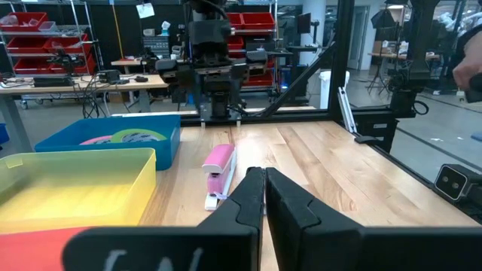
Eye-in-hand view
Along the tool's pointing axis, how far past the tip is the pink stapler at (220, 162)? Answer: approximately 21.6 cm
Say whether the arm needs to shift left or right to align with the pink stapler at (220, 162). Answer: left
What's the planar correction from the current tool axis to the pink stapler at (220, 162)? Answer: 4.3 cm left and 9.6 cm down
